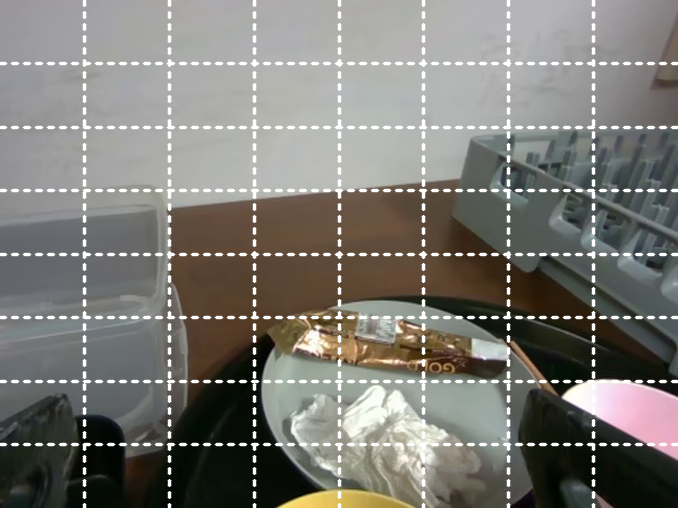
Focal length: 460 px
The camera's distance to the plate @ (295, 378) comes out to 32.7cm.
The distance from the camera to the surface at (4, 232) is 35.4cm.
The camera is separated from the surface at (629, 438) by 7.5cm.
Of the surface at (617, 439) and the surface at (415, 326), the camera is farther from the surface at (415, 326).
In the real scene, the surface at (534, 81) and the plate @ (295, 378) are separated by 62.2cm, point to point.
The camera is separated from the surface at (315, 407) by 30.1cm.
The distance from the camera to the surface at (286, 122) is 60.4cm.
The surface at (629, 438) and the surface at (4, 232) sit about 42.7cm from each other.
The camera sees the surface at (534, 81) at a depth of 72.1cm.
